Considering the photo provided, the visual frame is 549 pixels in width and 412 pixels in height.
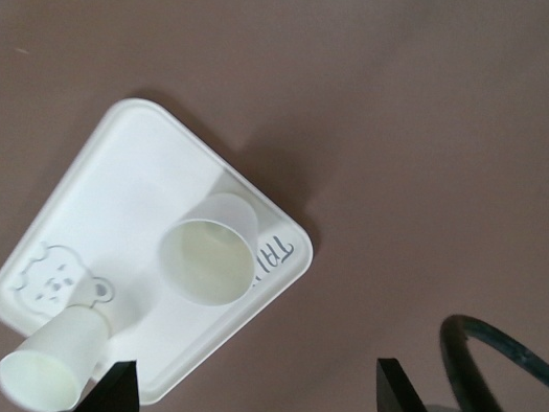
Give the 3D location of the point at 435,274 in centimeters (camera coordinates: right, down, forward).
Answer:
(15.7, 6.7, 38.9)

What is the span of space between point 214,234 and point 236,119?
11.5 centimetres

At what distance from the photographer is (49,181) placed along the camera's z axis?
0.394 meters

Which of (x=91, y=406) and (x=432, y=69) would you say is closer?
(x=91, y=406)

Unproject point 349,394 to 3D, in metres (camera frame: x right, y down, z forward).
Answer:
(0.088, 0.220, 0.461)

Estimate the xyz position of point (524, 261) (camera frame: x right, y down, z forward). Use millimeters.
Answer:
(237, 53, 373)

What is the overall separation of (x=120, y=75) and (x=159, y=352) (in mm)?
302

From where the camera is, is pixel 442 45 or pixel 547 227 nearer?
pixel 442 45

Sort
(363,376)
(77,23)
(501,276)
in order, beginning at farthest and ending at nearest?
(363,376), (501,276), (77,23)

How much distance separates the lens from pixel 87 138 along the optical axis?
37.3cm

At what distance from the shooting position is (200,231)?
389 millimetres

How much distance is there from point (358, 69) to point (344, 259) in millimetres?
176

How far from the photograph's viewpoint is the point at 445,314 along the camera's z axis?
405 mm

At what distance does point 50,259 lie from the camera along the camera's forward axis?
42.9 cm

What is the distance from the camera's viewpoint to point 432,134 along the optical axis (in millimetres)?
338

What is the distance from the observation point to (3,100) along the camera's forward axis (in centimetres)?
36.8

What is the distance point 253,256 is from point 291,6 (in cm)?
19.6

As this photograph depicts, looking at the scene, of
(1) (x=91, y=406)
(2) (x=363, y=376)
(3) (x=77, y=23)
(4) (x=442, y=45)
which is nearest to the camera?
(1) (x=91, y=406)

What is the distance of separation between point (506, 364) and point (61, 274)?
19.21 inches

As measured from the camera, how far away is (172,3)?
0.322 metres

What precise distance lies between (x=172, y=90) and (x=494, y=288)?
1.160ft

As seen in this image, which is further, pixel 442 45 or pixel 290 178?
pixel 290 178

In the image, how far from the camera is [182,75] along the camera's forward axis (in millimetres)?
343
